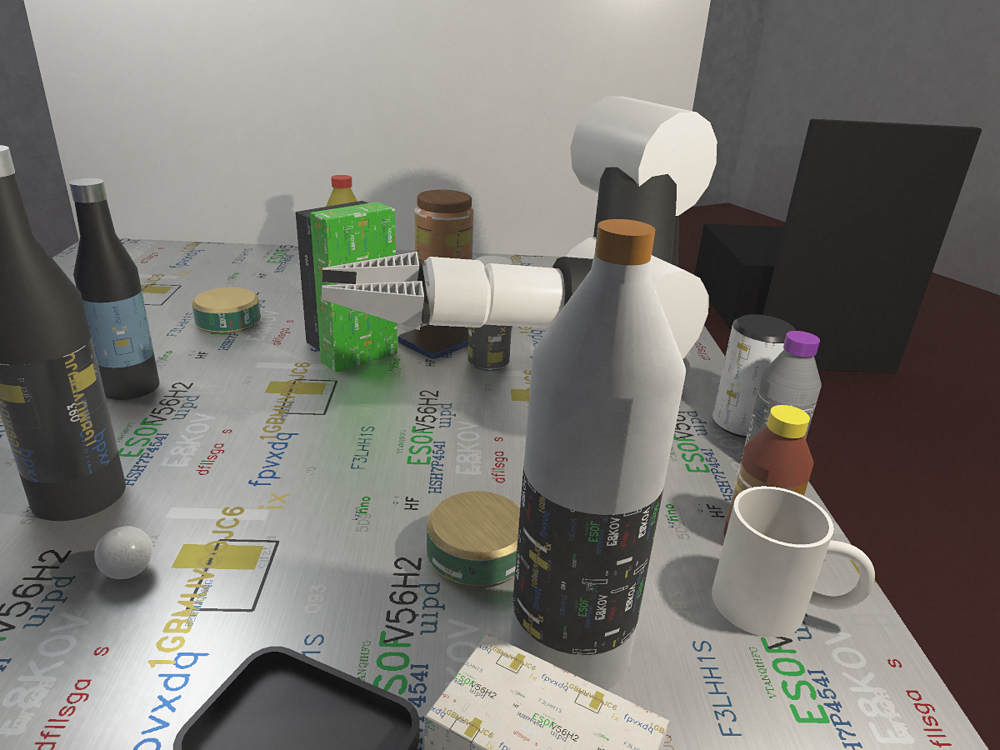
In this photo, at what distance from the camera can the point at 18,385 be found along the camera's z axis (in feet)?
1.814

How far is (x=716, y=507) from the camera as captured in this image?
26.71 inches

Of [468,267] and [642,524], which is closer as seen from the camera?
[642,524]

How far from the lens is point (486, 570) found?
561 mm

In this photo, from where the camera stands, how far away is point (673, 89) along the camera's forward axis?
1.176 metres

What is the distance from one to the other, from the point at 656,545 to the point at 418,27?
889 millimetres

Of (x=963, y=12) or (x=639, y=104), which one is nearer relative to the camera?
(x=639, y=104)

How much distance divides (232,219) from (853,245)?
2030 mm

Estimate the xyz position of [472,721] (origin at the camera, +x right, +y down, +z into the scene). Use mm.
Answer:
(-16, 195, 407)

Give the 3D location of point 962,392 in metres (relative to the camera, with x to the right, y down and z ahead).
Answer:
(1.636, 0.060, 2.556)

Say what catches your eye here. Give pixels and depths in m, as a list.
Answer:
- bottle (112, 298): 0.741 m

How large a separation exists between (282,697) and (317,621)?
0.069m

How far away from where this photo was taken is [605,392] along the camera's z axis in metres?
0.379

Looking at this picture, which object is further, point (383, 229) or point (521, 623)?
point (383, 229)

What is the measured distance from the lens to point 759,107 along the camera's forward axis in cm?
446.3

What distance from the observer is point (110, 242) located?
0.731 meters

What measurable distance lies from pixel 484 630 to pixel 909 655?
1.032 feet

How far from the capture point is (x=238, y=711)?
0.461m
